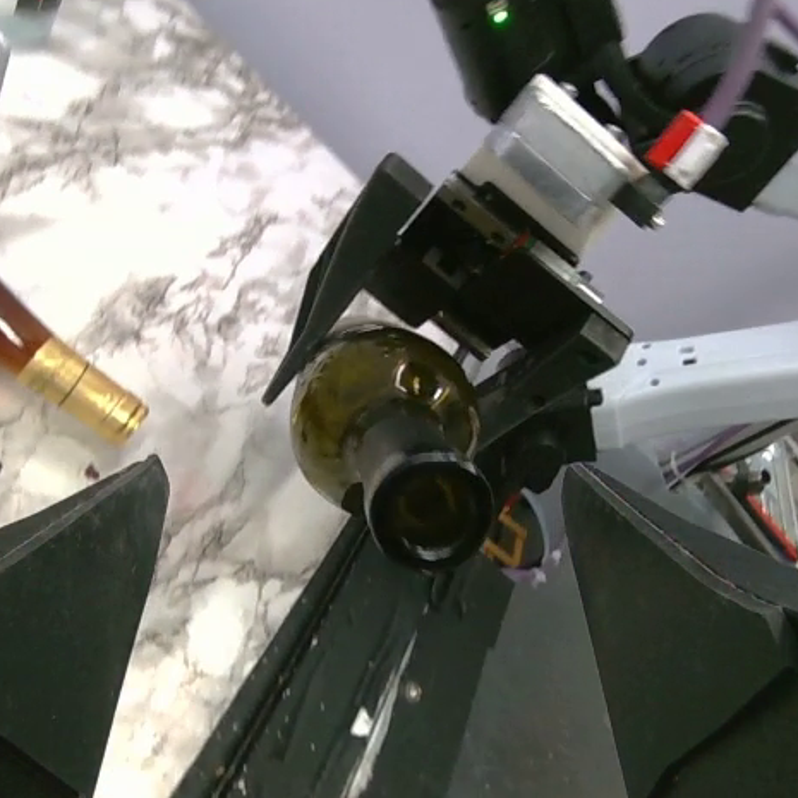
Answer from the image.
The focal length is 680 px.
By the rule that equal-sized things look smaller with distance, which of two equal-sized objects at these positions would seem largest, the gold cap at (57,373) or the wine bottle at (385,419)? -> The wine bottle
Two claims: the wine bottle at (385,419) is to the left of the gold cap at (57,373), or the wine bottle at (385,419) is to the right of the gold cap at (57,373), from the camera's view. Which direction appears in the false claim: left or right? -> Left
Which direction, left or right from the camera's perspective, does the gold cap at (57,373) travel if someone pushes it directly away from the wine bottle at (385,419)? -> Left
